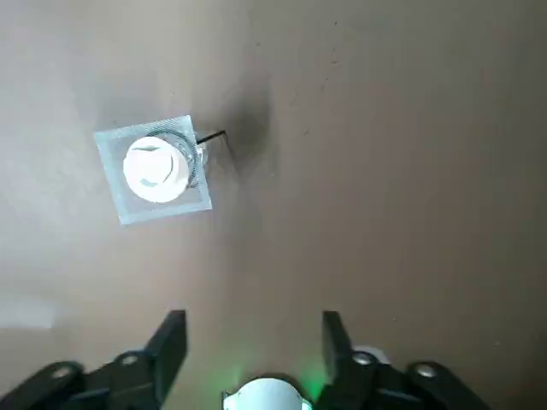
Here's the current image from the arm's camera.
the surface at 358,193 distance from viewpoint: 0.579 m
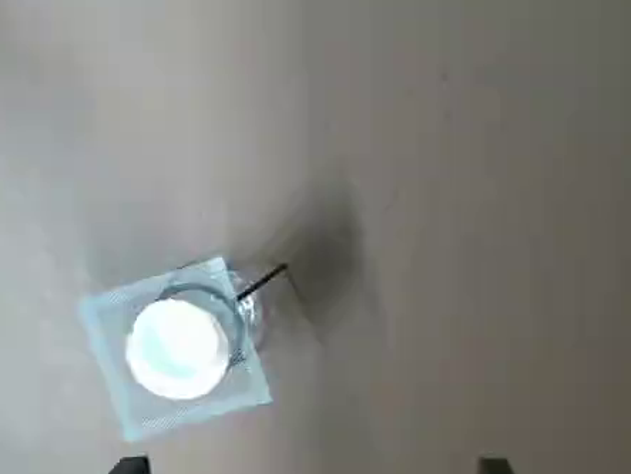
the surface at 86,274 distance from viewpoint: 0.588 m
